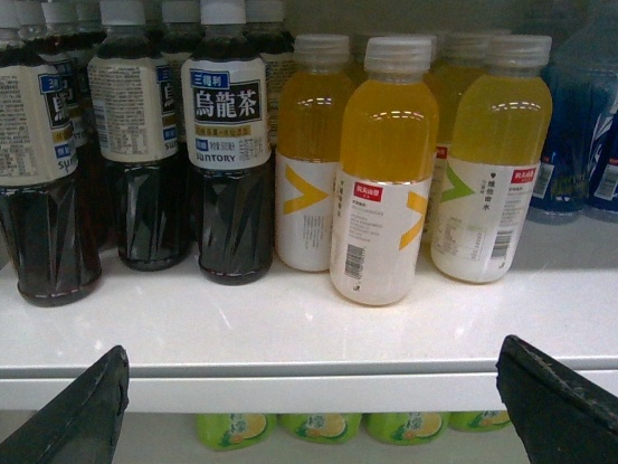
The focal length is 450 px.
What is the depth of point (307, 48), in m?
0.316
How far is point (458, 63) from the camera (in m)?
0.355
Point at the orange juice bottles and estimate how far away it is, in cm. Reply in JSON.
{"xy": [386, 168], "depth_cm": 28.9}
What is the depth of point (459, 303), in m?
0.336
